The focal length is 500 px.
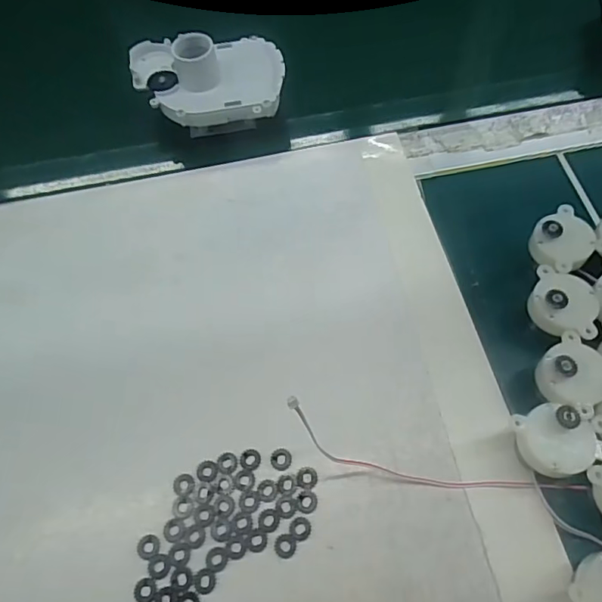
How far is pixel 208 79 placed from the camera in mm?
332

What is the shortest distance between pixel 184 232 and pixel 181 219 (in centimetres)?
1.0

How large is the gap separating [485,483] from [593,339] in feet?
0.296

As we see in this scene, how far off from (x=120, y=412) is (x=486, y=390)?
0.199 m

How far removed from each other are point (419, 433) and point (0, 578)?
0.705 ft

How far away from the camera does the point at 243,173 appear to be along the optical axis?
0.340m

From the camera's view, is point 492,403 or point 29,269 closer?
point 492,403

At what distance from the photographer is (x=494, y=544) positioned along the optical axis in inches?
9.25

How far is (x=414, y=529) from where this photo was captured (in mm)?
240

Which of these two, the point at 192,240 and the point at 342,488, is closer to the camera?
the point at 342,488

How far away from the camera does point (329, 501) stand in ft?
0.810

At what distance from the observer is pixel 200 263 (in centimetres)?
31.1

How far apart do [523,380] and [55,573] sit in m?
0.253

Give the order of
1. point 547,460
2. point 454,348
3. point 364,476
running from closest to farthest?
point 547,460
point 364,476
point 454,348

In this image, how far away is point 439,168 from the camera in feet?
1.098

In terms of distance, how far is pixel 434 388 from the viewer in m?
0.269

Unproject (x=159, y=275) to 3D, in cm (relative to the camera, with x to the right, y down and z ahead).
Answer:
(-8.6, -1.5, 30.8)

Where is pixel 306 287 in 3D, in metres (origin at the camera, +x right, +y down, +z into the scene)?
(0.003, -0.008, 0.305)

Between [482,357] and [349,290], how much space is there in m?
0.084

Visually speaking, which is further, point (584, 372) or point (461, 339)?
point (461, 339)

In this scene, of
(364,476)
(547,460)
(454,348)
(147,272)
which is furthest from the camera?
(147,272)

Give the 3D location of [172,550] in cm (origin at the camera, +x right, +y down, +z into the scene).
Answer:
(-6.1, 11.8, 24.0)

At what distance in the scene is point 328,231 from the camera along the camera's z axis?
320 mm
